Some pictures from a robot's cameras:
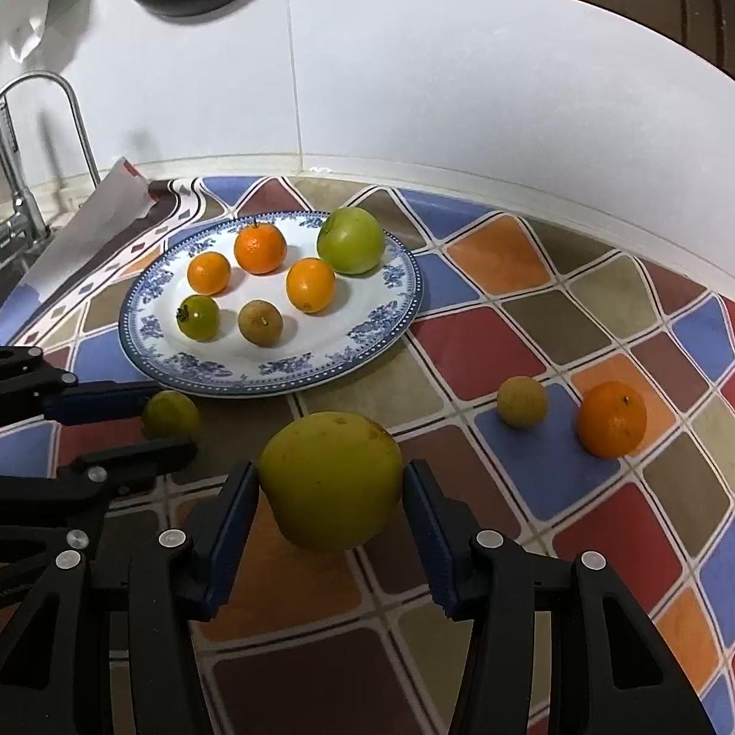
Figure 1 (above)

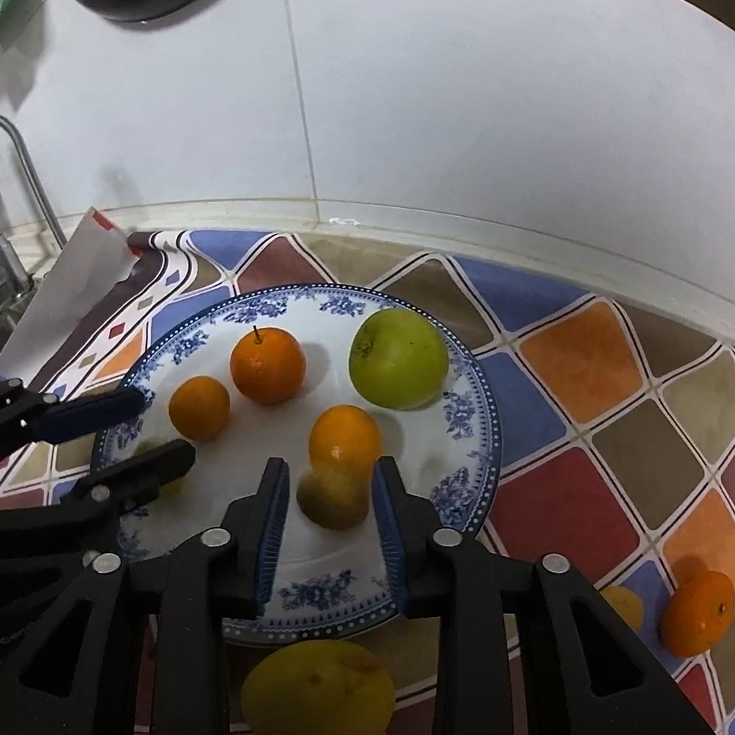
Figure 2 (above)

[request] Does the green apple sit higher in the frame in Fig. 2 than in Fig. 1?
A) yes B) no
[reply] B
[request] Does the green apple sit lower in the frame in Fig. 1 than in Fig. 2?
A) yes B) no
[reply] B
